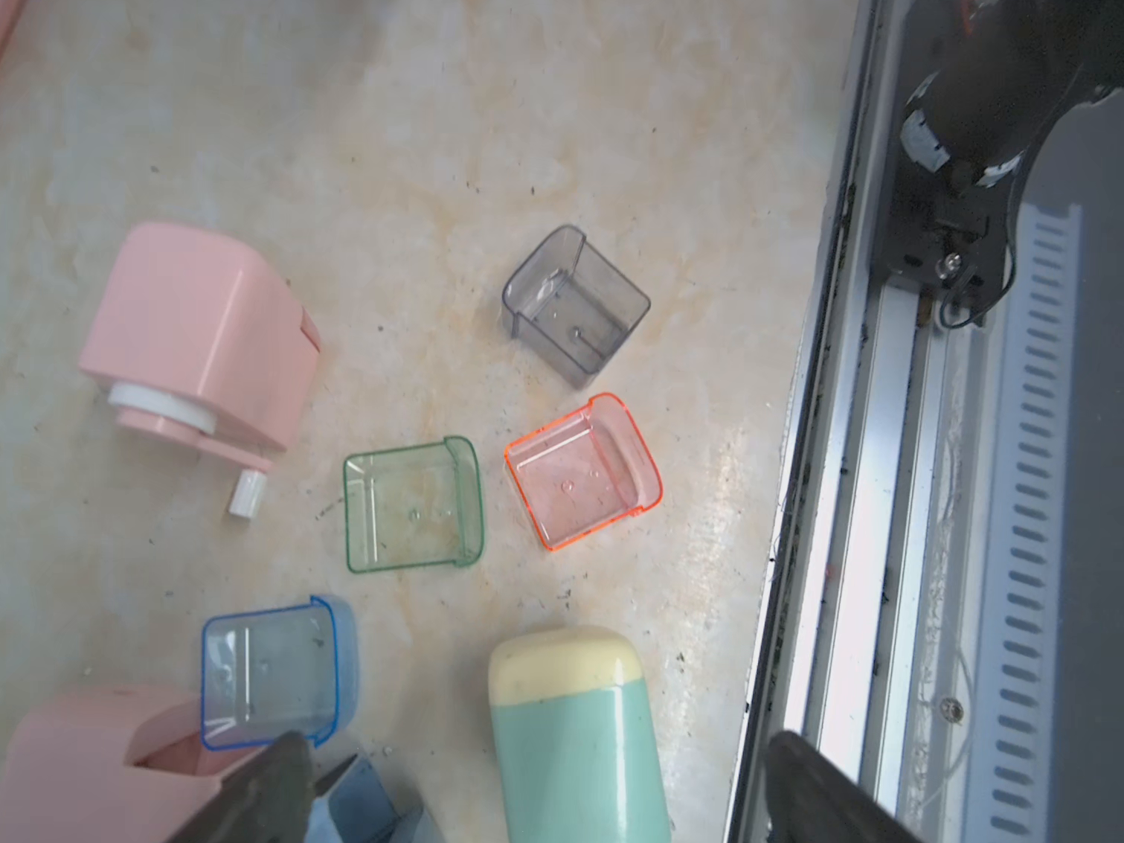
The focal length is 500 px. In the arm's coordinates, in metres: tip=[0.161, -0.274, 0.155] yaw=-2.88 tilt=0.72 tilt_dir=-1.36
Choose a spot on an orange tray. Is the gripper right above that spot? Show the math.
Orange tray: at (579, 469)
Spot straight below the gripper: (515, 687)
Gap right in the image ≈ 0.035 m
Gap up in the image ≈ 0.086 m
Image right, in the arm's axes = (cos(yaw), sin(yaw)) = (cos(-2.88), sin(-2.88)) = (-0.966, -0.259)
Image up, in the arm's axes = (-sin(yaw), cos(yaw)) = (0.259, -0.966)
Move = gap right × image right + gap up × image up = 0.035 × (-0.966, -0.259) + 0.086 × (0.259, -0.966) = (-0.012, -0.092) m
New position = tip + move = (0.161, -0.274) + (-0.012, -0.092) = (0.149, -0.366) m
Distance to move = √((-0.012)² + (-0.092)²) = 0.093 m
Lined up (within 0.02 m)? 0.093 ≥ 0.02, so no
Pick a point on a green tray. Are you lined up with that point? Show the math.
Green tray: at (410, 504)
Spot straight below the gripper: (515, 687)
Gap right in the image ≈ -0.049 m
Gap up in the image ≈ 0.069 m
Image right, in the arm's axes = (cos(yaw), sin(yaw)) = (cos(-2.88), sin(-2.88)) = (-0.966, -0.259)
Image up, in the arm's axes = (-sin(yaw), cos(yaw)) = (0.259, -0.966)
Move = gap right × image right + gap up × image up = -0.049 × (-0.966, -0.259) + 0.069 × (0.259, -0.966) = (0.065, -0.054) m
New position = tip + move = (0.161, -0.274) + (0.065, -0.054) = (0.226, -0.328) m
Distance to move = √(0.065² + (-0.054)²) = 0.085 m
Lined up (within 0.02 m)? 0.085 ≥ 0.02, so no
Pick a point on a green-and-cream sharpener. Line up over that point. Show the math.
Green-and-cream sharpener: at (571, 764)
Spot straight below the gripper: (515, 687)
Gap right in the image ≈ 0.018 m
Gap up in the image ≈ -0.020 m
Image right, in the arm's axes = (cos(yaw), sin(yaw)) = (cos(-2.88), sin(-2.88)) = (-0.966, -0.259)
Image up, in the arm's axes = (-sin(yaw), cos(yaw)) = (0.259, -0.966)
Move = gap right × image right + gap up × image up = 0.018 × (-0.966, -0.259) + (-0.020) × (0.259, -0.966) = (-0.023, 0.015) m
New position = tip + move = (0.161, -0.274) + (-0.023, 0.015) = (0.138, -0.259) m
Distance to move = √((-0.023)² + 0.015²) = 0.027 m
Lined up before moving (within 0.02 m)? 0.027 ≥ 0.02, so no
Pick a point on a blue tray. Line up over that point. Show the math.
Blue tray: at (271, 671)
Spot straight below the gripper: (515, 687)
Gap right in the image ≈ -0.108 m
Gap up in the image ≈ -0.002 m
Image right, in the arm's axes = (cos(yaw), sin(yaw)) = (cos(-2.88), sin(-2.88)) = (-0.966, -0.259)
Image up, in the arm's axes = (-sin(yaw), cos(yaw)) = (0.259, -0.966)
Move = gap right × image right + gap up × image up = -0.108 × (-0.966, -0.259) + (-0.002) × (0.259, -0.966) = (0.104, 0.030) m
New position = tip + move = (0.161, -0.274) + (0.104, 0.030) = (0.265, -0.244) m
Distance to move = √(0.104² + 0.030²) = 0.108 m
Lined up before moving (within 0.02 m)? 0.108 ≥ 0.02, so no
